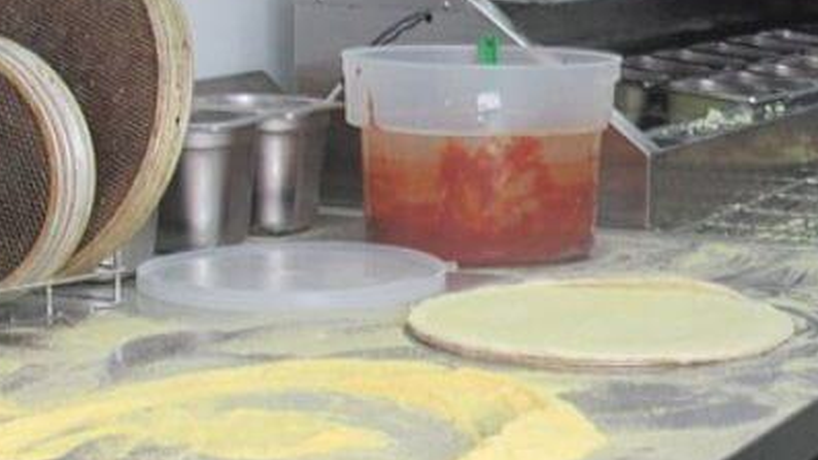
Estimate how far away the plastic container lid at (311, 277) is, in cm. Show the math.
Opposite edges: (135, 275), (448, 275)
Physical span ~ 33.5 cm
Span in the image = 448 - 135 = 313 px
Focal length ~ 2220 px
Depth = focal length * physical span / span in the image = 2220 * 33.5 / 313 = 237.6 cm
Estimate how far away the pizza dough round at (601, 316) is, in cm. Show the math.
Opposite edges: (405, 321), (799, 323)
Physical span ~ 39.2 cm
Span in the image = sqrt((799 - 405)**2 + (323 - 321)**2) = 394 px
Depth = focal length * physical span / span in the image = 2220 * 39.2 / 394 = 220.9 cm
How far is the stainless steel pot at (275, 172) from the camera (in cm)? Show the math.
Opposite edges: (266, 92), (266, 234)
Physical span ~ 17.0 cm
Span in the image = 234 - 92 = 142 px
Depth = focal length * physical span / span in the image = 2220 * 17.0 / 142 = 265.8 cm
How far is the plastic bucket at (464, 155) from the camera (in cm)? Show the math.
Opposite edges: (343, 108), (614, 108)
Physical span ~ 31.3 cm
Span in the image = 614 - 343 = 271 px
Depth = focal length * physical span / span in the image = 2220 * 31.3 / 271 = 256.4 cm
